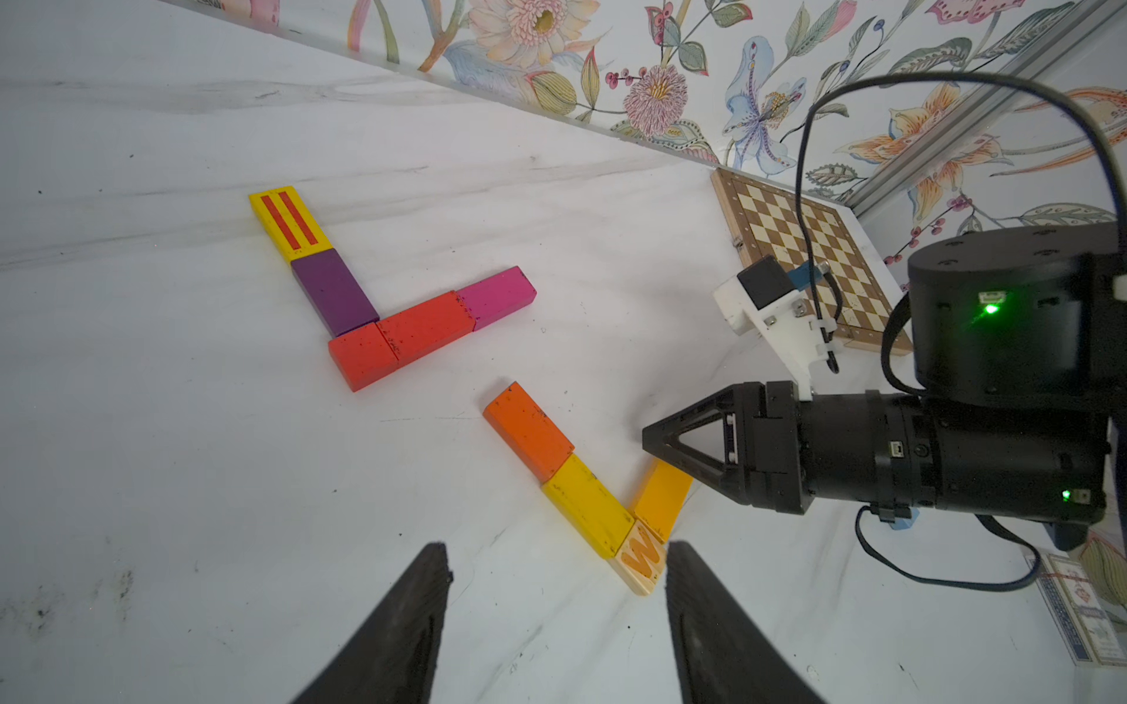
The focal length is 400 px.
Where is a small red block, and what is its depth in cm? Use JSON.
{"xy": [361, 353], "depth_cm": 24.3}
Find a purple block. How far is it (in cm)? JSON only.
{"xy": [334, 291], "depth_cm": 25.6}
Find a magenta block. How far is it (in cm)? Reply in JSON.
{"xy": [499, 294], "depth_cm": 30.2}
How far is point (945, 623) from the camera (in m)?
0.34
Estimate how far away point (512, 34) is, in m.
0.44
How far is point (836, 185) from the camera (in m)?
0.71
